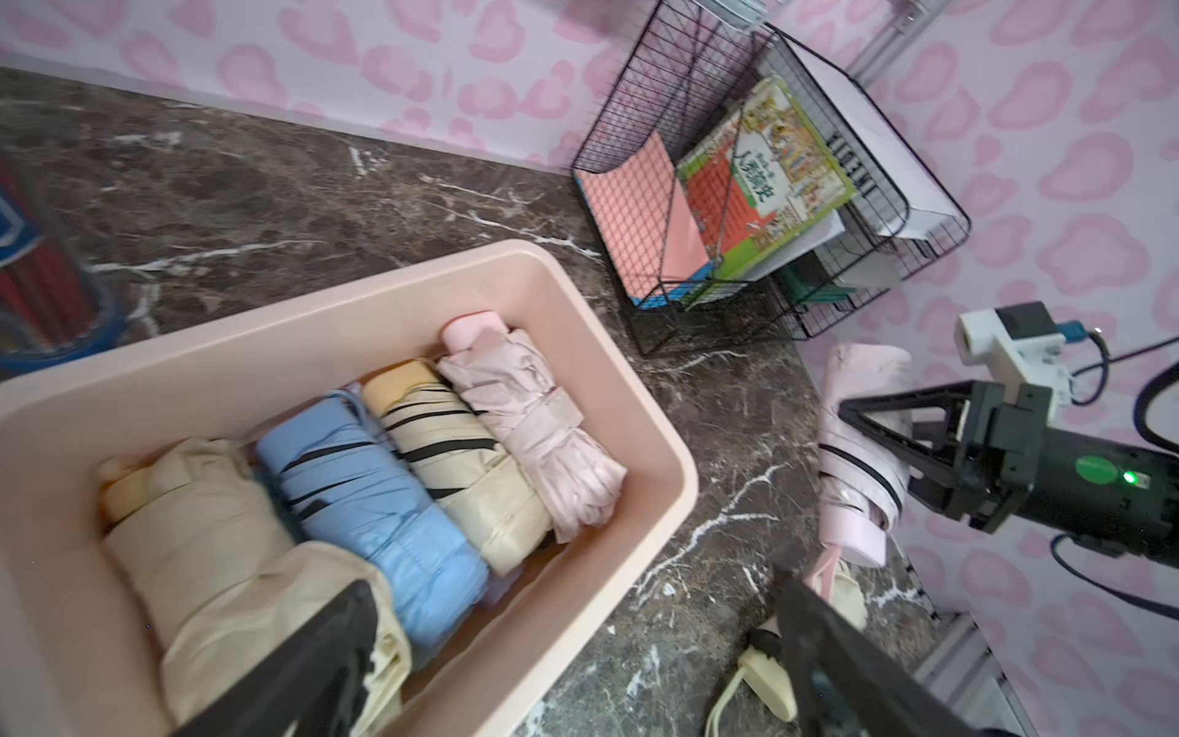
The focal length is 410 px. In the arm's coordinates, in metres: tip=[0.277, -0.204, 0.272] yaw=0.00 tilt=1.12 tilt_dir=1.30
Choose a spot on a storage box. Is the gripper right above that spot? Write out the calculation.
Storage box: pixel (215, 377)
Going straight down, the gripper lands at: (422, 632)
Gap right in the picture ≈ -0.124 m
Gap up in the picture ≈ 0.096 m
Picture right, in the arm's axes = (cos(yaw), sin(yaw)) = (cos(0.00), sin(0.00)) = (1.000, 0.000)
Picture up, in the arm's axes = (-sin(yaw), cos(yaw)) = (0.000, 1.000)
Move = gap right × picture right + gap up × picture up = -0.124 × (1.000, 0.000) + 0.096 × (0.000, 1.000) = (-0.124, 0.096) m
Goal = tip + move = (0.277, -0.204) + (-0.124, 0.096) = (0.153, -0.108) m
Length of the move = √((-0.124)² + 0.096²) = 0.157 m
Lined up (within 0.02 m)? 0.157 ≥ 0.02, so no
